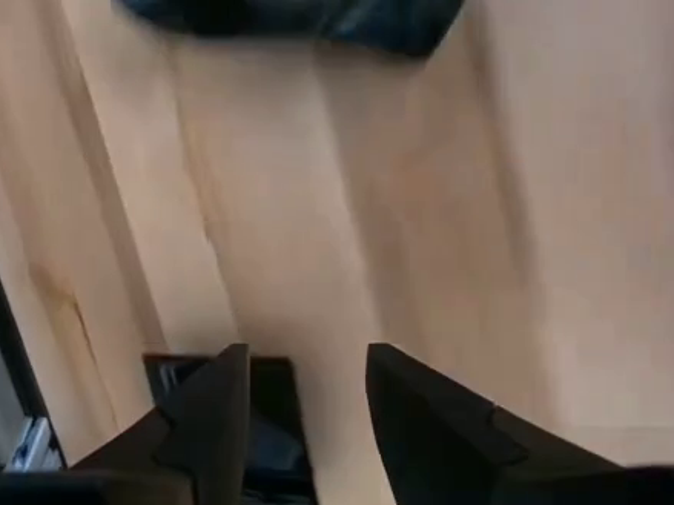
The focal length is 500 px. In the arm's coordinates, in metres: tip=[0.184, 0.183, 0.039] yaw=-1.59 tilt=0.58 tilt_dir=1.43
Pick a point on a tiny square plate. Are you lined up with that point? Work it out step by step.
Tiny square plate: pixel (266, 447)
Going straight down, the gripper lands at: (387, 304)
Gap right in the picture ≈ -0.040 m
Gap up in the picture ≈ -0.062 m
Picture right, in the arm's axes = (cos(yaw), sin(yaw)) = (cos(-1.59), sin(-1.59)) = (-0.019, -1.000)
Picture up, in the arm's axes = (-sin(yaw), cos(yaw)) = (1.000, -0.019)
Move = gap right × picture right + gap up × picture up = -0.040 × (-0.019, -1.000) + (-0.062) × (1.000, -0.019) = (-0.061, 0.041) m
New position = tip + move = (0.184, 0.183) + (-0.061, 0.041) = (0.123, 0.224) m
Distance to move = √((-0.061)² + 0.041²) = 0.073 m
Lined up (within 0.02 m)? 0.073 ≥ 0.02, so no
